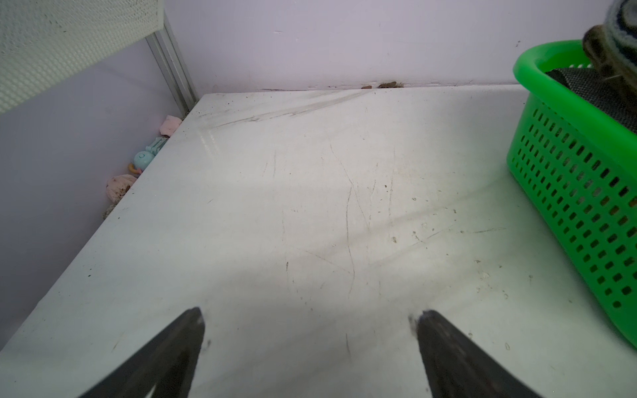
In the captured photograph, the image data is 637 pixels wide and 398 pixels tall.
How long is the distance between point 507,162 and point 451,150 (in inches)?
2.18

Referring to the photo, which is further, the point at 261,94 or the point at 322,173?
the point at 261,94

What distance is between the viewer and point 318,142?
0.30 metres

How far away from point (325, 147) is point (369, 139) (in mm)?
59

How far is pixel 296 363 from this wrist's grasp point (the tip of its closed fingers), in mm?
74

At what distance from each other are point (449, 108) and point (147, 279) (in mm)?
420

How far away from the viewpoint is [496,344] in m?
0.14

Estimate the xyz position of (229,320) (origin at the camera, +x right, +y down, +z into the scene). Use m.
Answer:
(-0.064, 0.087, 0.166)

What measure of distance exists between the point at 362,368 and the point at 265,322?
7.2 cm

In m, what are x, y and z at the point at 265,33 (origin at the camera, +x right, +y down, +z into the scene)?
(-0.080, -0.247, 0.360)

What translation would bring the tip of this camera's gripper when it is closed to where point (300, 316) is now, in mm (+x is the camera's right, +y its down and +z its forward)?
(-11, 32, 69)

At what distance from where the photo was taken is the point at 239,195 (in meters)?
0.25

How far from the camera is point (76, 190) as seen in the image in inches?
9.68

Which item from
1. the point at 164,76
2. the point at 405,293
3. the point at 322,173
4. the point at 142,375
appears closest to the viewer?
the point at 142,375

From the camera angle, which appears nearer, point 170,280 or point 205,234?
point 170,280

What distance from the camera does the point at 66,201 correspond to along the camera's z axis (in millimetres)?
237

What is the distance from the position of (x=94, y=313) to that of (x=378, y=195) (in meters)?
0.26

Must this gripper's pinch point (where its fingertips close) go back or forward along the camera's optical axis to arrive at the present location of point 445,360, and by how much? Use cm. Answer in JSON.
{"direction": "back", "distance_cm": 1.8}

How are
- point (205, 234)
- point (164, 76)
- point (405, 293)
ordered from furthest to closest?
1. point (164, 76)
2. point (205, 234)
3. point (405, 293)

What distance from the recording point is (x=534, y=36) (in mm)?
323

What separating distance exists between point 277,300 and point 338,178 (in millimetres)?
134

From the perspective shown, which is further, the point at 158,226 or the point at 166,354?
the point at 158,226

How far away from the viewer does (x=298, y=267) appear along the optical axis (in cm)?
18.8

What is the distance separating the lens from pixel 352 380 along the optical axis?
0.455ft

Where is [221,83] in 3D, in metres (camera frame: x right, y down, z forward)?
(-0.176, -0.199, 0.419)

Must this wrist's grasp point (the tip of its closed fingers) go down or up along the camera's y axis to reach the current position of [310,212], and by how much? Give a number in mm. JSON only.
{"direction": "up", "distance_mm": 35}

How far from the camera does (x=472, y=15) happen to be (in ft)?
1.03
